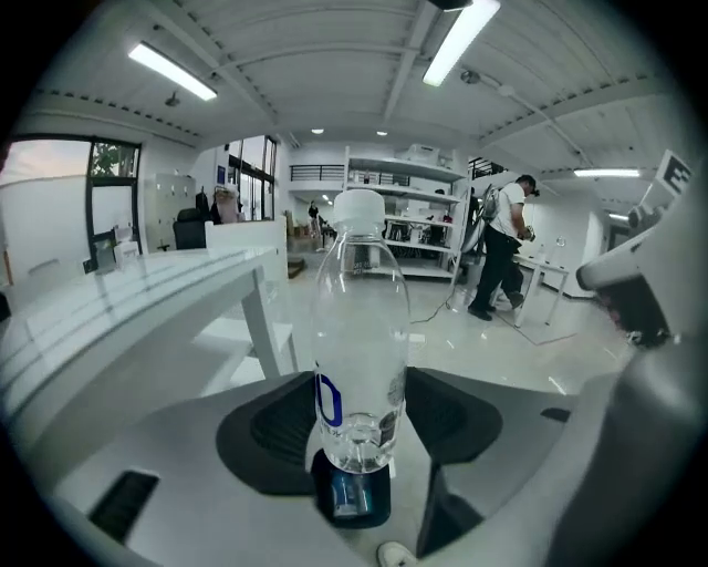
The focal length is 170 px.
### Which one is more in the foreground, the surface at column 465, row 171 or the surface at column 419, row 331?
The surface at column 419, row 331.

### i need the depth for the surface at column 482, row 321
1.56 m.

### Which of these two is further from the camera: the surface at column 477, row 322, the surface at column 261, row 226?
The surface at column 477, row 322.

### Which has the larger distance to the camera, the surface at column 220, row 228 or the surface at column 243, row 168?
The surface at column 243, row 168.

